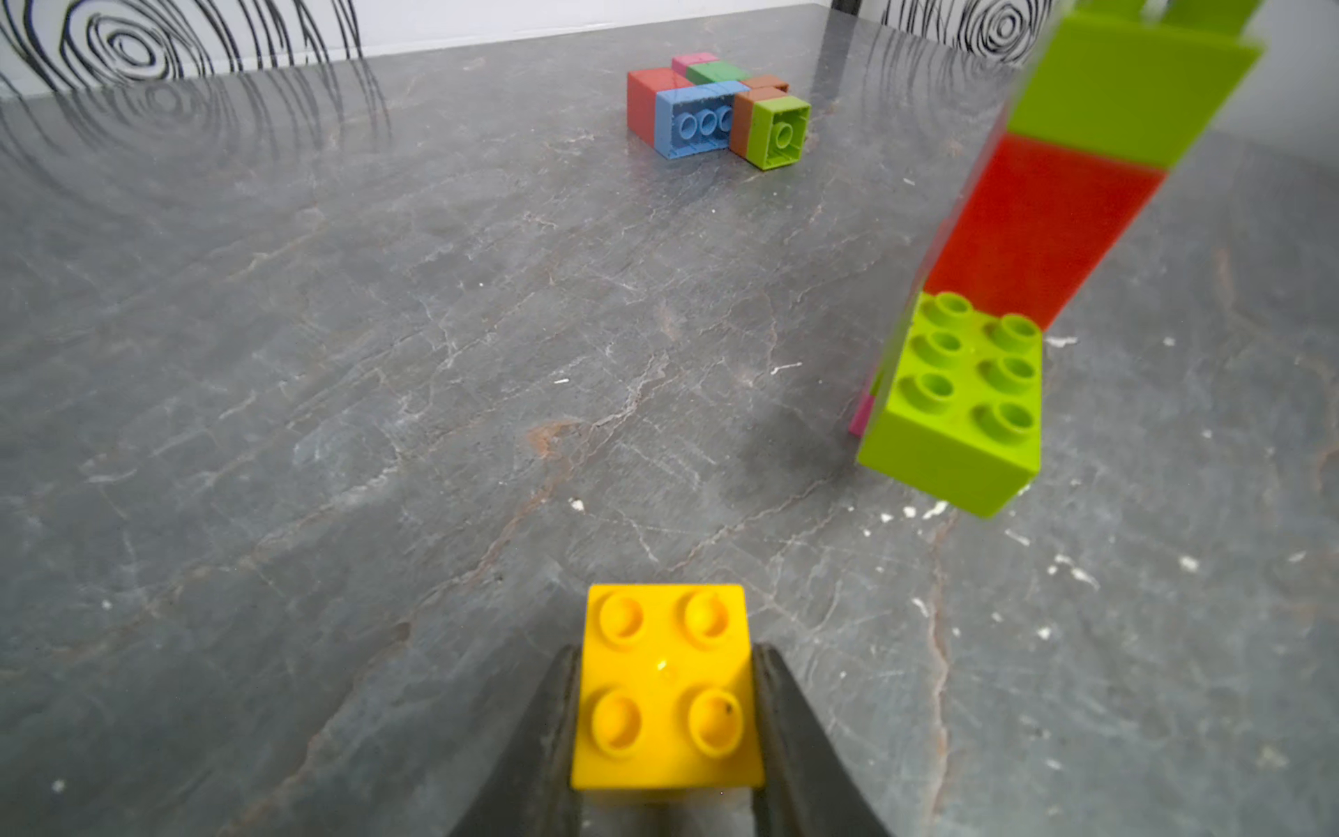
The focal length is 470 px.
In this picture, how far from the camera is the lime square brick at (x=778, y=126) in inches? Round it. Just the number. -> 12
Need depth of the yellow brick at (x=667, y=730) from the camera. In inches, please. Round it. Just the number. -> 3
For a 0.6 inches opening, is the yellow brick at (x=667, y=730) narrow enough? -> no
